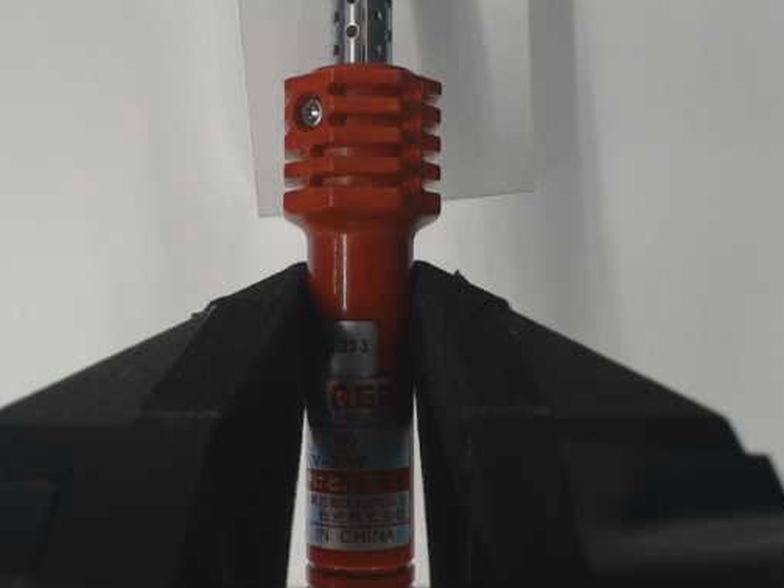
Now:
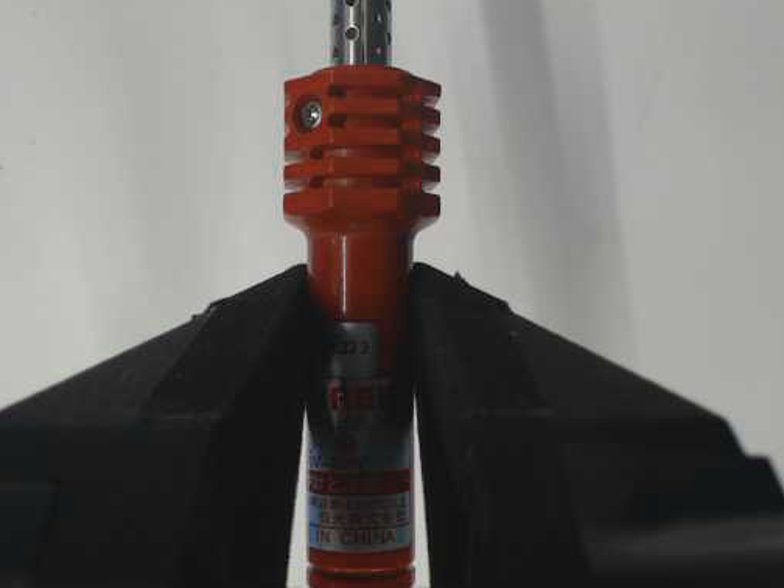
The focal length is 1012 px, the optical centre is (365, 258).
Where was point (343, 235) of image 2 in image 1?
moved
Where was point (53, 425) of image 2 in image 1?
on the gripper
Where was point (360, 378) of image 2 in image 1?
moved
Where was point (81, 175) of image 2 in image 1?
hidden
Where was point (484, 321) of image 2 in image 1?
on the gripper
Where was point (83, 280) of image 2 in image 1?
hidden
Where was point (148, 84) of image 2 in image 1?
hidden
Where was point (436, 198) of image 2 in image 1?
on the gripper
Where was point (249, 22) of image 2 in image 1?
hidden
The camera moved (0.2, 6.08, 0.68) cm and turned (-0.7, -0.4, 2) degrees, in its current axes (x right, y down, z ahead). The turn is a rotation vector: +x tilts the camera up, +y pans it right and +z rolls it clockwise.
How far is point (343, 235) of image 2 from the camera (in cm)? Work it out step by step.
Same point in image 1: it moved, so can't triangulate
Estimated depth ~ 15.0 cm
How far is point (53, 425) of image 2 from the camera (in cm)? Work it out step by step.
Same point in image 1: it moves with the camera, so can't triangulate
Estimated depth ~ 8.2 cm
